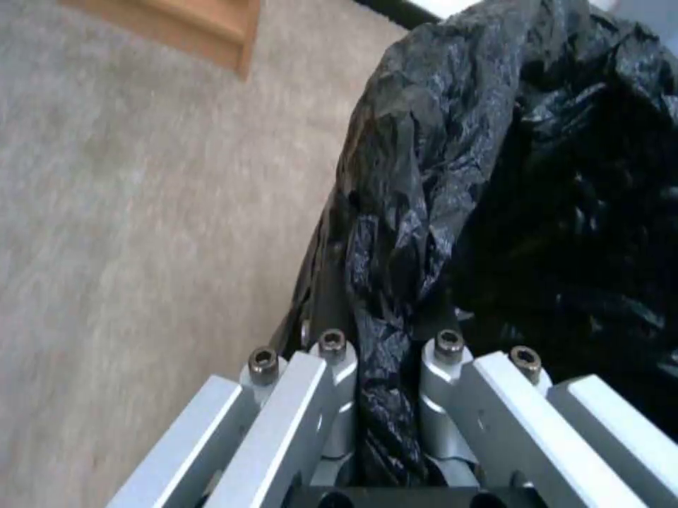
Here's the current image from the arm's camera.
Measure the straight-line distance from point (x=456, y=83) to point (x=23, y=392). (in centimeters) ~43.8cm
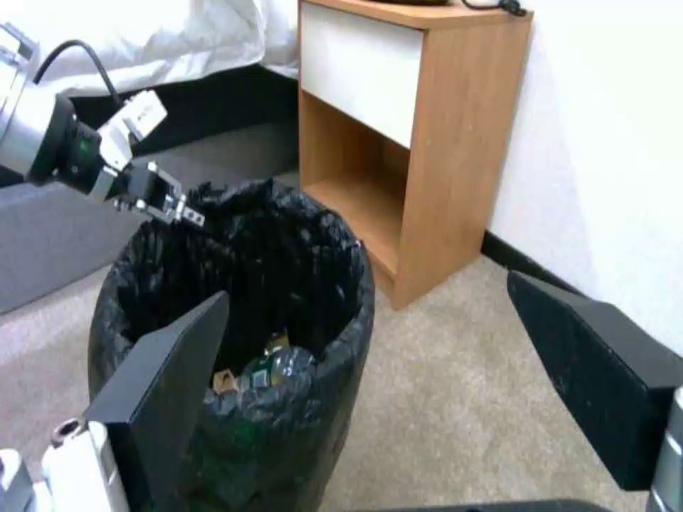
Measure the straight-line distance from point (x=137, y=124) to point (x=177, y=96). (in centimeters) ~44.5cm
